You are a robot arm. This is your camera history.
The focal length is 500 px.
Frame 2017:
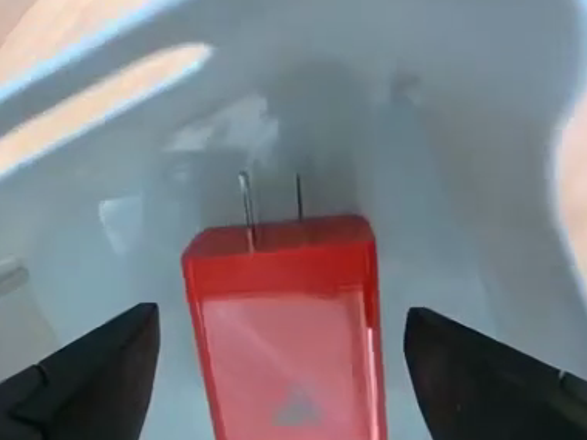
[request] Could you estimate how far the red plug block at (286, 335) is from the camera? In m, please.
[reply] Approximately 0.115 meters.
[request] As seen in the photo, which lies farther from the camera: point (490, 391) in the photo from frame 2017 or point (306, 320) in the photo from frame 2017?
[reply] Point (306, 320) in the photo from frame 2017.
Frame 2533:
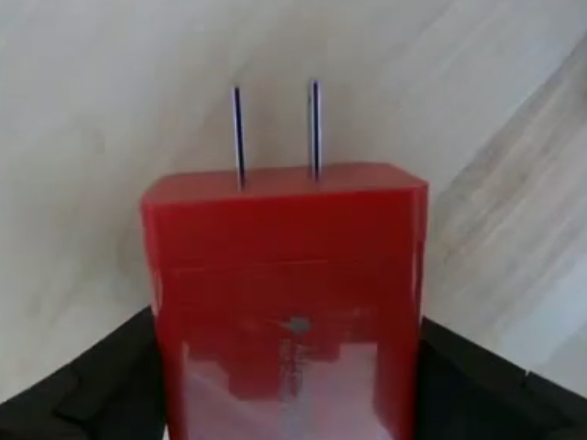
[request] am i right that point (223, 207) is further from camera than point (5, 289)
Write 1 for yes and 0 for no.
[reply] 0
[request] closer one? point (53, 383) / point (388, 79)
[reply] Point (53, 383).
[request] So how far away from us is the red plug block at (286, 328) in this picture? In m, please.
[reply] Approximately 0.081 meters.
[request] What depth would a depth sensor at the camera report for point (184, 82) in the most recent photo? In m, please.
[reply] Approximately 0.094 meters.
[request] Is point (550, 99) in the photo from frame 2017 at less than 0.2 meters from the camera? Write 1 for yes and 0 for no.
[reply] 1
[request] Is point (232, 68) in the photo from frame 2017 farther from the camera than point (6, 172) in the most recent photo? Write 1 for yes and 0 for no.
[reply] 1
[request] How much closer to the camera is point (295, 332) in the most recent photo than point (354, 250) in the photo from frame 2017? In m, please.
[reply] 0.029 meters.
